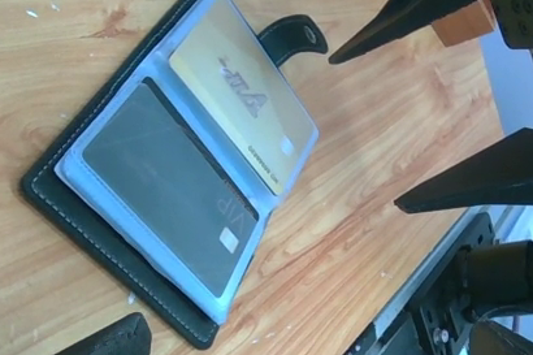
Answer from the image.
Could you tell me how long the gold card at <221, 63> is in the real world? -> 8.3 centimetres
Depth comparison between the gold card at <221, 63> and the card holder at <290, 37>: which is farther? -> the card holder
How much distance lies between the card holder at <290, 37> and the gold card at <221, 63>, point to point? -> 6.0 centimetres
